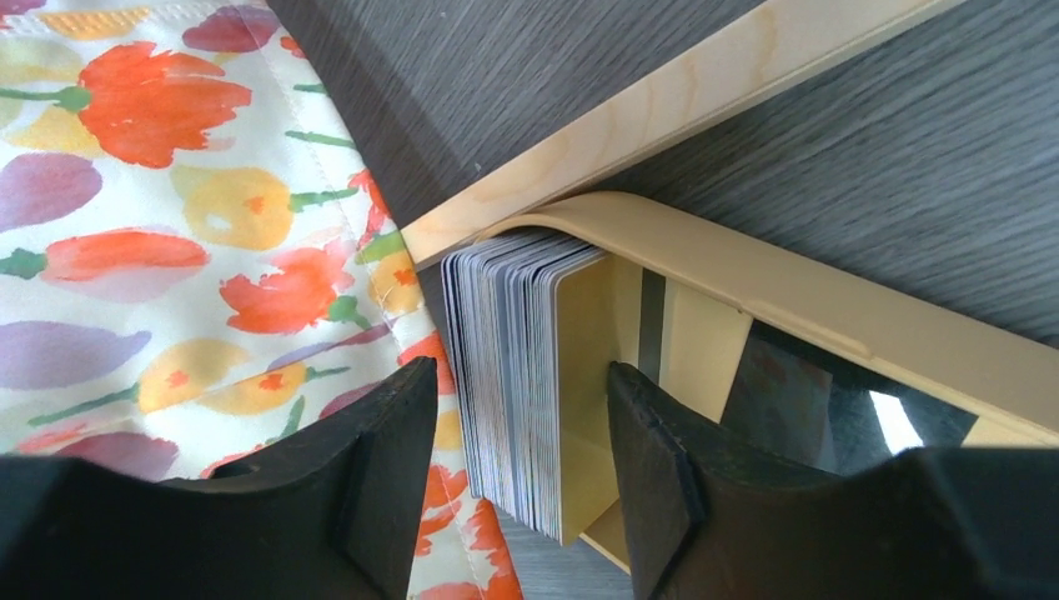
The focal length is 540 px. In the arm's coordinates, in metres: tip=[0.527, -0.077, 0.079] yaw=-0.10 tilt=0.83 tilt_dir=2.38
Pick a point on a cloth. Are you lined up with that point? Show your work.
Cloth: pixel (211, 296)
Going straight down, the gripper lands at: (520, 367)
Offset right in the picture: about -0.082 m
Offset up in the picture: about 0.014 m
Picture right, in the arm's axes = (cos(yaw), sin(yaw)) = (cos(-0.10), sin(-0.10)) = (0.995, -0.100)
Picture up, in the arm's axes = (-sin(yaw), cos(yaw)) = (0.100, 0.995)
Move = offset right * picture right + offset up * picture up = -0.082 * (0.995, -0.100) + 0.014 * (0.100, 0.995) = (-0.080, 0.022) m
New position = tip + move = (0.527, -0.077) + (-0.080, 0.022) = (0.447, -0.055) m
Length of the move = sqrt((-0.080)^2 + 0.022^2) = 0.083 m
Lined up (within 0.02 m)? 0.083 >= 0.02, so no
